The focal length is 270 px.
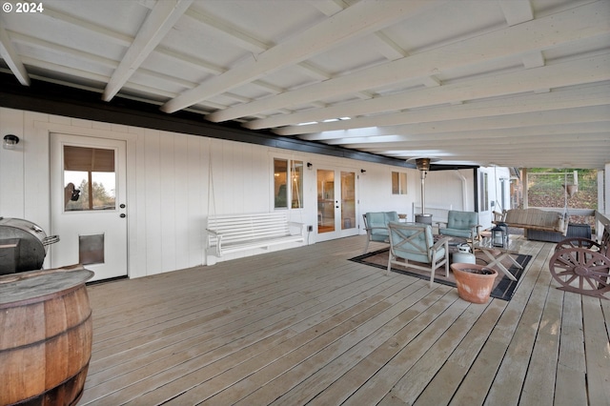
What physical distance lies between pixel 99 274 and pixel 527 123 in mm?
6063

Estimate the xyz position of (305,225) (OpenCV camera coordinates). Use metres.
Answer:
(0.01, 0.53, 6.30)

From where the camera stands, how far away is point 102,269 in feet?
12.2

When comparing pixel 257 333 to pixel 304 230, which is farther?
pixel 304 230

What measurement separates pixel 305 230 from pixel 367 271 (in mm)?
2354

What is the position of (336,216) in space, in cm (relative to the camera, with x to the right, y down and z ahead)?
(84, 37, 709)

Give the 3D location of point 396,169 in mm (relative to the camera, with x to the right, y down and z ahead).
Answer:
(3200, -1177, 9320)

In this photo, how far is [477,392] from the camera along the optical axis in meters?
1.66

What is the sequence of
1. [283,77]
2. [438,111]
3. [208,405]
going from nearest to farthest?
[208,405], [283,77], [438,111]

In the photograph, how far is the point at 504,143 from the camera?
16.0ft

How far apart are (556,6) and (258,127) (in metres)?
3.86

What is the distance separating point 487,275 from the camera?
2.90 meters

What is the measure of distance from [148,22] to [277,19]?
93cm

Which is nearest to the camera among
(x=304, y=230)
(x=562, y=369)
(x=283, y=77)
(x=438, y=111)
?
(x=562, y=369)

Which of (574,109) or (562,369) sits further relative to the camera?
(574,109)

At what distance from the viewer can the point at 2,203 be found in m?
3.03

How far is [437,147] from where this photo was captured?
18.7 feet

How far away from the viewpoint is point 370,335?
7.55 ft

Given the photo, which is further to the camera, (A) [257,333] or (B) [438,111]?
(B) [438,111]

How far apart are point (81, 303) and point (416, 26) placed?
2.64 m

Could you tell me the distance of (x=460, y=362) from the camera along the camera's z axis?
1.94m

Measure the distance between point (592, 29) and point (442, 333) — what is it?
2365 millimetres

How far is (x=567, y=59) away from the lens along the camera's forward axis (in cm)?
216
